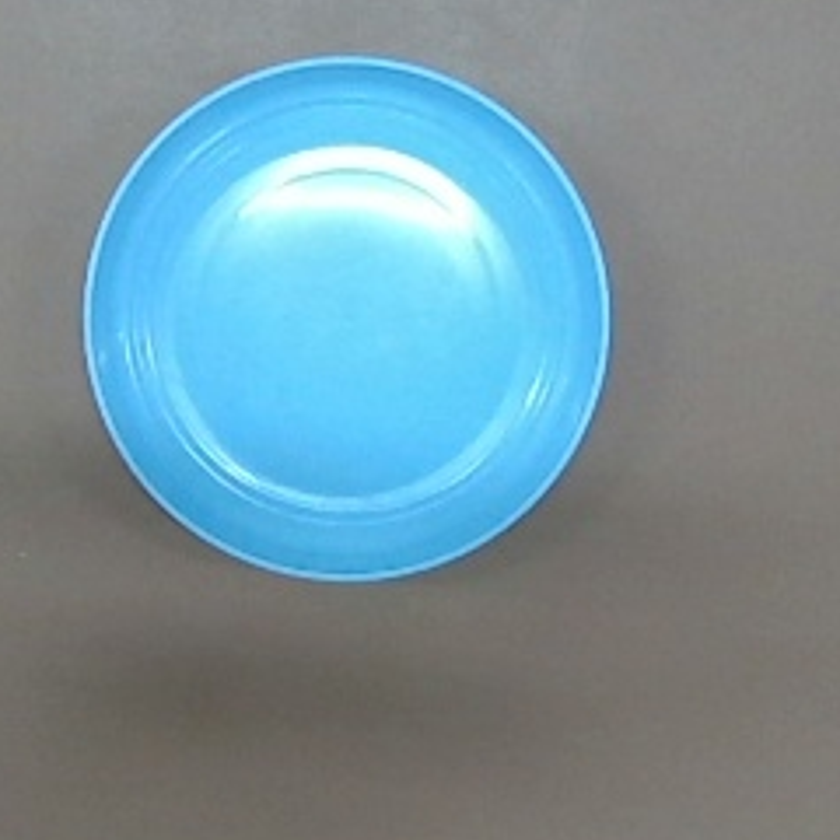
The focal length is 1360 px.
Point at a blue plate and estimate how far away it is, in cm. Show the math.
Position in the image: (348, 281)
Endpoints: (85, 318), (607, 318)
Span in the image = 607 - 85 = 522 px
True span ≈ 19.7 cm
Depth = focal length * true span / span in the image = 1360 * 19.7 / 522 = 51.3 cm
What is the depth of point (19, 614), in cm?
55.1
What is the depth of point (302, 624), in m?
0.56
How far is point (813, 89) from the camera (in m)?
0.53
